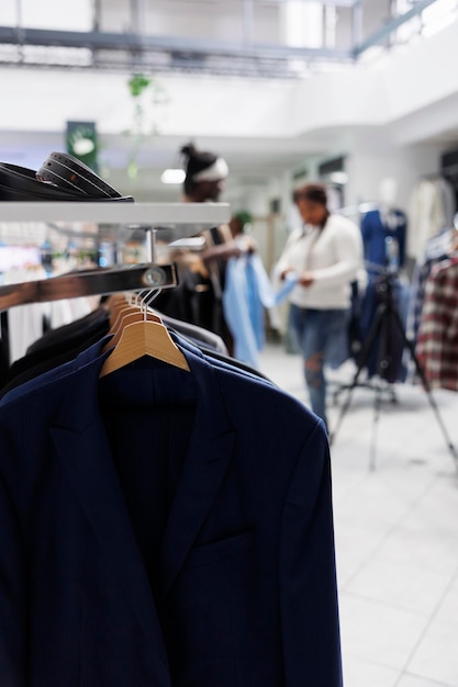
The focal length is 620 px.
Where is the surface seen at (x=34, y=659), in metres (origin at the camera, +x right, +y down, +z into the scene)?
(-0.32, 0.52, 1.02)

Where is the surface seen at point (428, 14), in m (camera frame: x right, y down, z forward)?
(1.89, -3.12, 5.85)

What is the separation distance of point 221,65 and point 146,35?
3.02 feet

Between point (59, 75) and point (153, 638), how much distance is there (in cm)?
704

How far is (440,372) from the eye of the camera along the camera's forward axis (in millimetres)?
3412

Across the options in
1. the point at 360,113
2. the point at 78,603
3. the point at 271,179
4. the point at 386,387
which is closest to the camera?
the point at 78,603

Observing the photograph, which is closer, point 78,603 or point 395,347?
point 78,603

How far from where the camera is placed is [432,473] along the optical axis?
3.60 metres

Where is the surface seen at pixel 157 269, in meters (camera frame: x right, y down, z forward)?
(-0.12, -0.12, 1.02)

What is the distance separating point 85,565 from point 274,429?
38 cm

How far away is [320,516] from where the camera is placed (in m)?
1.05

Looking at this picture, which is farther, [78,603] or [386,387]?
[386,387]

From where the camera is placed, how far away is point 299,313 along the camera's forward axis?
13.4ft

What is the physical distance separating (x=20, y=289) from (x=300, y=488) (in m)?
0.64

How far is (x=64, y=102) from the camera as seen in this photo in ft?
22.7

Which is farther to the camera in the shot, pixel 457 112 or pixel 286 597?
pixel 457 112

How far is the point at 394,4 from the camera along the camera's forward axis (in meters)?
7.09

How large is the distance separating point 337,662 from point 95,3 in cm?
790

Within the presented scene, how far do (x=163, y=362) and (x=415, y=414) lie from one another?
4.25m

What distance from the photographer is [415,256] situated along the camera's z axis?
773cm

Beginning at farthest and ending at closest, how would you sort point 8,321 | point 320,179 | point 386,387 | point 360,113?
point 320,179 → point 360,113 → point 386,387 → point 8,321

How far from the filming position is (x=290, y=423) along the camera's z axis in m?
1.05

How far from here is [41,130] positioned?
6.91m
